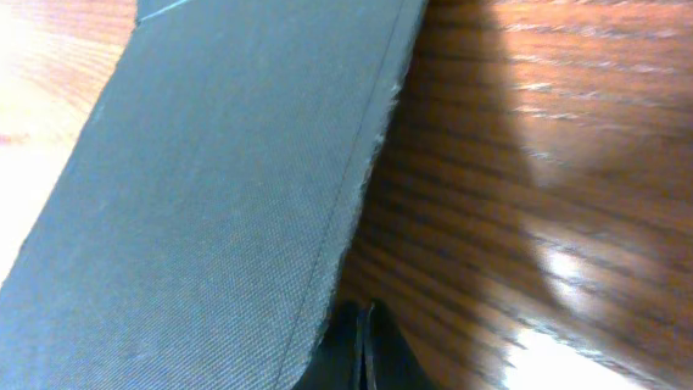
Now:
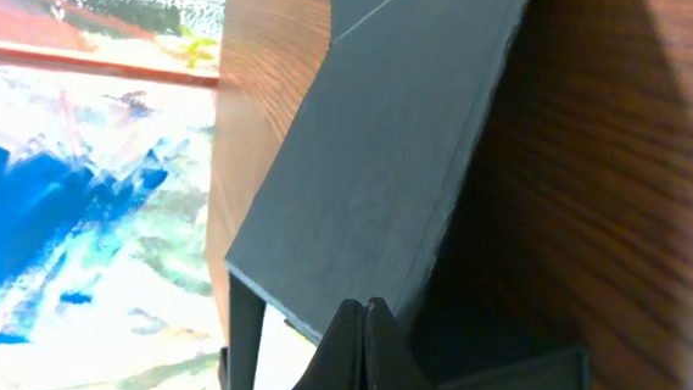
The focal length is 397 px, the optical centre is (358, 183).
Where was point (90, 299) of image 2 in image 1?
out of view
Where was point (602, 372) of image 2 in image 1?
hidden
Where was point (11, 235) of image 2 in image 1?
out of view
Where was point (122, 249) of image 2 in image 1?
out of view
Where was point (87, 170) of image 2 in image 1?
out of view
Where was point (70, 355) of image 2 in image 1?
out of view
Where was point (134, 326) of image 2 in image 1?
out of view
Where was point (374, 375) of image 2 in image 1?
on the gripper
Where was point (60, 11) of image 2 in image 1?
out of view
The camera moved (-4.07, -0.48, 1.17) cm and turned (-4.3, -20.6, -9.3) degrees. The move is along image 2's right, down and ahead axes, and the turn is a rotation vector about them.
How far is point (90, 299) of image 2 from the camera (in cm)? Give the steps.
Same point in image 1: out of view, so can't triangulate
Estimated depth ≈ 92.4 cm
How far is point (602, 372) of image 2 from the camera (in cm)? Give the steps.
Same point in image 1: hidden, so can't triangulate
Estimated depth ≈ 12.5 cm
